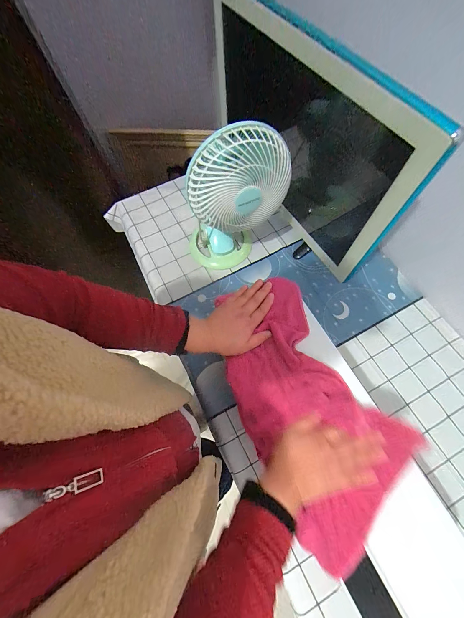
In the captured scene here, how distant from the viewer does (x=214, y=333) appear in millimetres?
437

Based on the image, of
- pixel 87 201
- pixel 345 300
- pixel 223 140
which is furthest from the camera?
pixel 87 201

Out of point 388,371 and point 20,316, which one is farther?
point 388,371

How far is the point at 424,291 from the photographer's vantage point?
630 mm

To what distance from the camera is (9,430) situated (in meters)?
0.14

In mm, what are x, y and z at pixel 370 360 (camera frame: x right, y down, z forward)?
(317, 117, 579)

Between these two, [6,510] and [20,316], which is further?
[20,316]

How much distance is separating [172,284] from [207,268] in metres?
0.11

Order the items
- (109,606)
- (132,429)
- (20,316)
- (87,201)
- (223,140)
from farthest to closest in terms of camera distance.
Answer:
(87,201) > (223,140) > (132,429) > (20,316) > (109,606)

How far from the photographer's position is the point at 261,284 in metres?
0.50

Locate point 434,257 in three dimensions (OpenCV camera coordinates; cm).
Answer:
(47.6, -12.1, 59.4)

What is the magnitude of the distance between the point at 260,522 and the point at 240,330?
26.5 cm

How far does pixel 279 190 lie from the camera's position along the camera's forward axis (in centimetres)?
50.1

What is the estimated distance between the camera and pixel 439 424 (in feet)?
1.72

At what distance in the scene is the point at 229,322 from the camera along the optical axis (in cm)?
45.6

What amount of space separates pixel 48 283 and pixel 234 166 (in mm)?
333

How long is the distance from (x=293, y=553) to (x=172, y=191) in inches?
38.51

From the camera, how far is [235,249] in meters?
0.69

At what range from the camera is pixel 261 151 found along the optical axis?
43.2 cm

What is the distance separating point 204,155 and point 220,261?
0.979 ft

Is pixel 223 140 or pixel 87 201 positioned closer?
pixel 223 140

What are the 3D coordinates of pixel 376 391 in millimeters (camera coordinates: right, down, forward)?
(312, 177, 544)

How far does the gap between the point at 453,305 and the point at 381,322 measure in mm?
173
